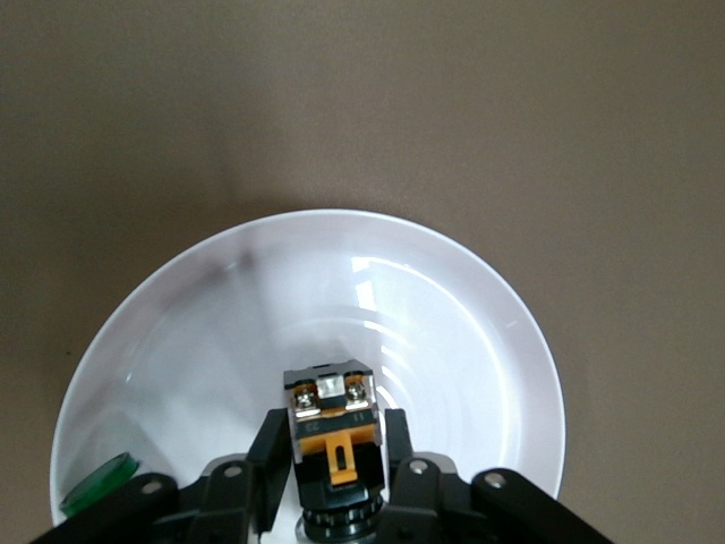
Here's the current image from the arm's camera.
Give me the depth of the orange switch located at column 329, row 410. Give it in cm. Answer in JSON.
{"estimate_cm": 13.7}

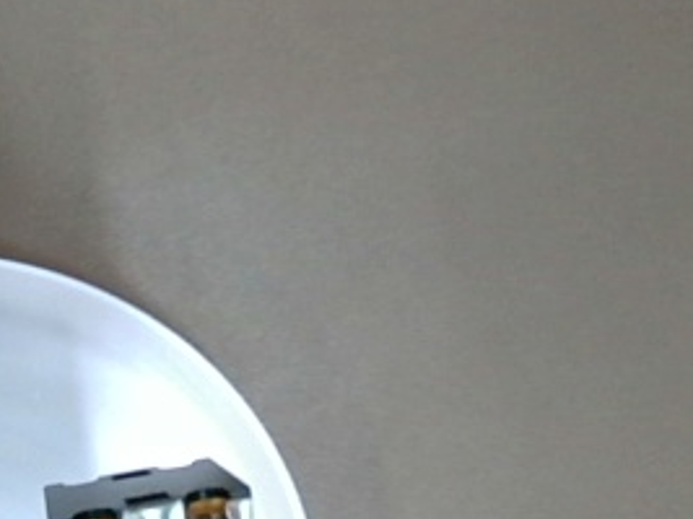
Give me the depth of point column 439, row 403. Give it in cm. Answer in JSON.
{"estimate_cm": 26.8}

